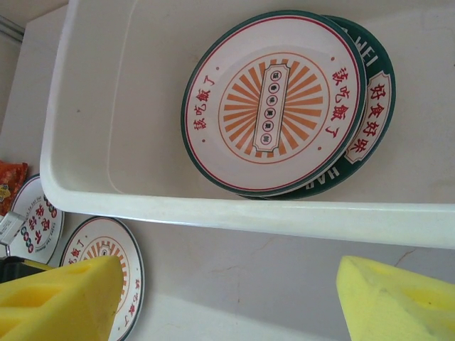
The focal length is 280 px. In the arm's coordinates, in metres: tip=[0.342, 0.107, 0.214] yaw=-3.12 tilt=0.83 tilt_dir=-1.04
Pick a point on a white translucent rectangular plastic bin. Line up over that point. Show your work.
White translucent rectangular plastic bin: pixel (116, 160)
Where the gripper would land: (327, 249)
Offset right in the image ~ -0.150 m
Offset up in the image ~ 0.076 m
Image right, in the arm's axes = (cos(yaw), sin(yaw)) = (cos(-3.12), sin(-3.12)) = (-1.000, -0.022)
Image up, in the arm's axes = (-sin(yaw), cos(yaw)) = (0.022, -1.000)
Move = offset right * image right + offset up * image up = -0.150 * (-1.000, -0.022) + 0.076 * (0.022, -1.000) = (0.152, -0.073) m
Goal = tip + move = (0.342, 0.107) + (0.152, -0.073) = (0.494, 0.034) m
Distance to move = sqrt(0.152**2 + (-0.073)**2) = 0.169 m
Lined up before the move (within 0.02 m)? 0.169 >= 0.02, so no
